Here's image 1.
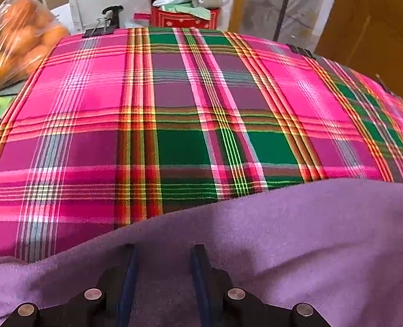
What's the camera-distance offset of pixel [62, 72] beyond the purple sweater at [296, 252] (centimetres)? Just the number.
9.2
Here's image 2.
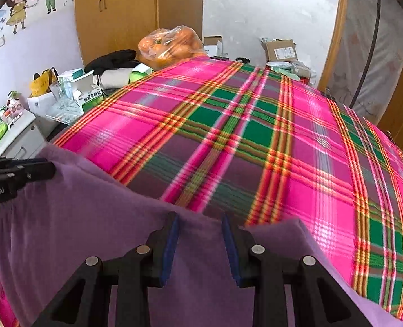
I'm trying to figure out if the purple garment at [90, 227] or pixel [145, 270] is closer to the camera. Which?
pixel [145, 270]
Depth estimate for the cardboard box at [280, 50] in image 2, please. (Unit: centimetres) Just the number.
84.4
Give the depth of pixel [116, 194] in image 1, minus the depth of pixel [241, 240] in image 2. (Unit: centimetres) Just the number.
5.8
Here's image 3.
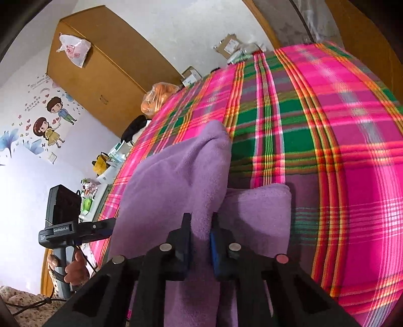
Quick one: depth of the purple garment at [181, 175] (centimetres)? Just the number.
17.0
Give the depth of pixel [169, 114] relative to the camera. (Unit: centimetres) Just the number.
50.2
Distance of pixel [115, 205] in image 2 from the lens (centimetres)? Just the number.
12.5
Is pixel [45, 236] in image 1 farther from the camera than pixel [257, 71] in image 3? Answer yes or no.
no
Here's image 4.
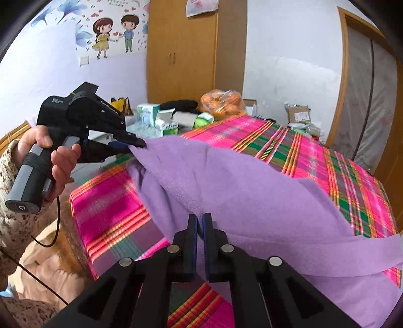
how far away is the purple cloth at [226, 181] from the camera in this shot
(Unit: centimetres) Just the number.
21.7
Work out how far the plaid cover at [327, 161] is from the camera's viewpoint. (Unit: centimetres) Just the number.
37.1
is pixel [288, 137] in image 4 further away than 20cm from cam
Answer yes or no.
yes
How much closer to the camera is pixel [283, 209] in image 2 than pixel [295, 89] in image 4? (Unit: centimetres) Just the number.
90.0
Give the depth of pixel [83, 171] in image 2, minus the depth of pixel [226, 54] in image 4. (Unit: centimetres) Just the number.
-76.2
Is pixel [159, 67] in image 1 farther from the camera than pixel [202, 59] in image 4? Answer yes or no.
no
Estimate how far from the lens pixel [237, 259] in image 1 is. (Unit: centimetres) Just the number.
11.7
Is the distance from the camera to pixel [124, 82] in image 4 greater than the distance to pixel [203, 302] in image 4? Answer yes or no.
yes
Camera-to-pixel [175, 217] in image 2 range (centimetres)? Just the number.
10.8
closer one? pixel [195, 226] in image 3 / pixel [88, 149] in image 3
pixel [195, 226] in image 3
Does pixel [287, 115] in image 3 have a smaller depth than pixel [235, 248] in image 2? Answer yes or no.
no
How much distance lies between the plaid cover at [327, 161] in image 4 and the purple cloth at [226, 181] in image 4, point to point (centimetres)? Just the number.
40.8
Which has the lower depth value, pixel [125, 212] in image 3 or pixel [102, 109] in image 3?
pixel [125, 212] in image 3
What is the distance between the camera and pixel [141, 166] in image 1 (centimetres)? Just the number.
15.7
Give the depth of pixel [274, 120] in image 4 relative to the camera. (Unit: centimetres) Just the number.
132.0
